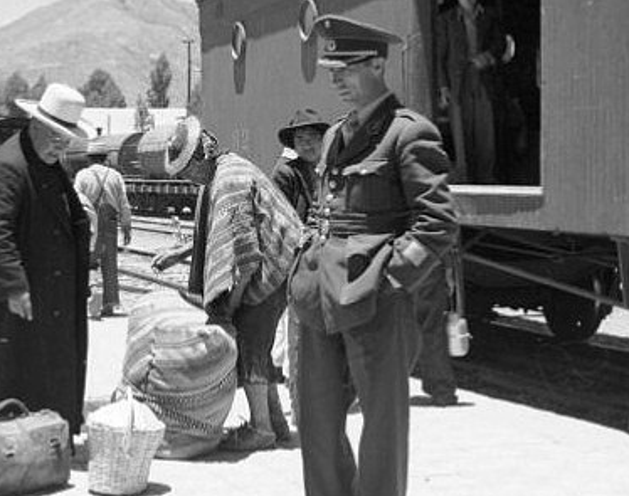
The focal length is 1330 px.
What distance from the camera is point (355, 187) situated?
4.74 meters

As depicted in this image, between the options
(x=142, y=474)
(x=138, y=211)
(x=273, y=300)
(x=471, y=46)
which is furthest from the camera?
(x=138, y=211)

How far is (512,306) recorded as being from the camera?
10903 millimetres

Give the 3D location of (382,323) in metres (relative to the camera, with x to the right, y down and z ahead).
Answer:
(0.23, 0.26, 4.64)

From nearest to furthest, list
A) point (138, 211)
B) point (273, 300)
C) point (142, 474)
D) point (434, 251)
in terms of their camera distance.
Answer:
point (434, 251) < point (142, 474) < point (273, 300) < point (138, 211)

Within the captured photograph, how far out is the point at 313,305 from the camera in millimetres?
4774

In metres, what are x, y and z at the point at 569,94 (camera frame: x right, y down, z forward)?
(1.45, -0.87, 7.63)

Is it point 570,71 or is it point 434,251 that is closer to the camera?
point 434,251

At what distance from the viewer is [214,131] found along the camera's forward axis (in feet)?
44.3

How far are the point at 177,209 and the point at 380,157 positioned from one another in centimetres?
3494

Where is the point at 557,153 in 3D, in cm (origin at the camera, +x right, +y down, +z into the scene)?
(139, -54, 770)

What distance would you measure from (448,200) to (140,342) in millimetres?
2682

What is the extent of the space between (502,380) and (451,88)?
215 centimetres

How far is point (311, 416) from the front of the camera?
16.0ft

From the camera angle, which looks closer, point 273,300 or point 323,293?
point 323,293

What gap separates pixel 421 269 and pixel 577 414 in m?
4.13

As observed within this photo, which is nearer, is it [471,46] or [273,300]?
[273,300]

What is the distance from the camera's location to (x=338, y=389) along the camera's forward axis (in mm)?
4860

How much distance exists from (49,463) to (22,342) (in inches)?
26.3

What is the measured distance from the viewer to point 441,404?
844 cm

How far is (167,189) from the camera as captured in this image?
38907 mm

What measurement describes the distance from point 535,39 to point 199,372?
16.9 feet

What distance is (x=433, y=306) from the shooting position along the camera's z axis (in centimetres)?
555
